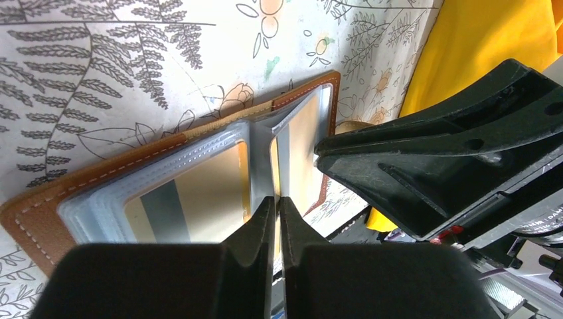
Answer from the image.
Question: Is the brown cover at (30, 219) less than 2 inches from where the fingers end?
Answer: no

